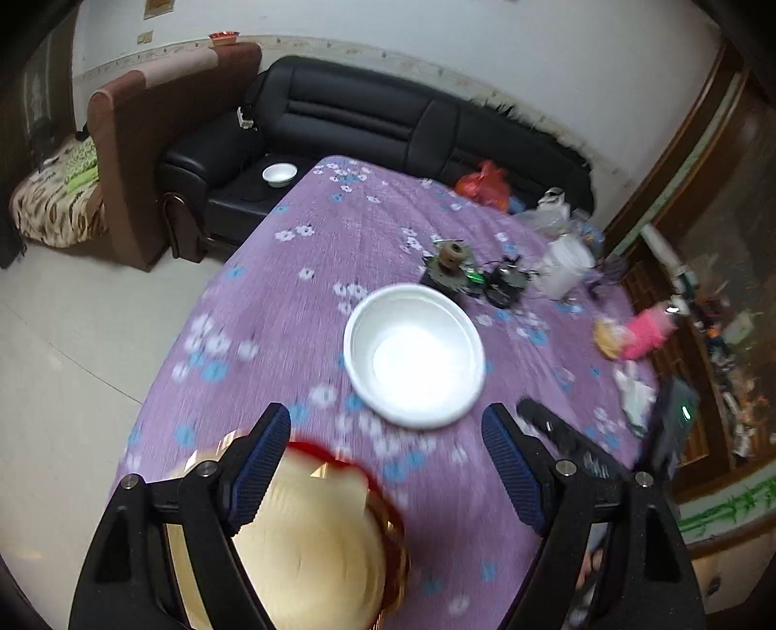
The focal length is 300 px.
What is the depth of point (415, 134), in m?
1.14
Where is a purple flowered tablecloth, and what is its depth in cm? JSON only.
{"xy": [301, 272], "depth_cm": 37.1}
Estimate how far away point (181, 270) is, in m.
1.15
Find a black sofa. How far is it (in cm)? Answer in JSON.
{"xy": [369, 117], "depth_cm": 110.9}
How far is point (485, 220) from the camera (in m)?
0.57
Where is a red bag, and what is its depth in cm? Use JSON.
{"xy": [485, 187], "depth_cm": 100.7}
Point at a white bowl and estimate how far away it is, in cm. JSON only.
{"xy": [415, 356], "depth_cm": 34.3}
